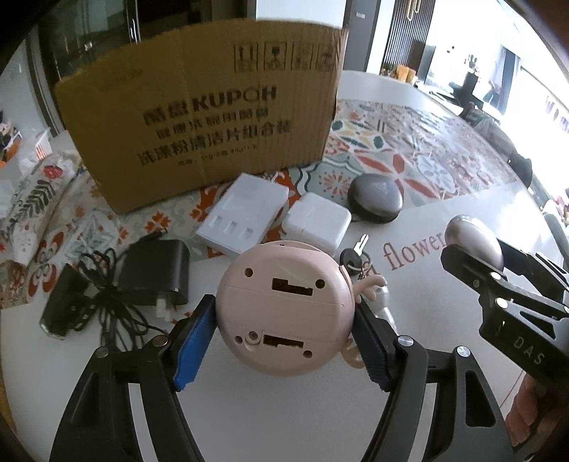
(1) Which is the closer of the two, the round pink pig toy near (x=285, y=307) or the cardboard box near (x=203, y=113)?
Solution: the round pink pig toy
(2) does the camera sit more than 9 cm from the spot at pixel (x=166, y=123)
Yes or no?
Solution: yes
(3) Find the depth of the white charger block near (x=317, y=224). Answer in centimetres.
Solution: about 15.4 cm
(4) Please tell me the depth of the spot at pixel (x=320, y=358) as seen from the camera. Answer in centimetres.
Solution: about 8.7 cm
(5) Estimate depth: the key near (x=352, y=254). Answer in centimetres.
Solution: about 16.6 cm
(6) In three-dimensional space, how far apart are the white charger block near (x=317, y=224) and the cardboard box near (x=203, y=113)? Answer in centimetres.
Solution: about 12.1 cm
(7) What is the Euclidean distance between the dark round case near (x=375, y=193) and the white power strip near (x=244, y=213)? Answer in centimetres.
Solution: about 11.5 cm
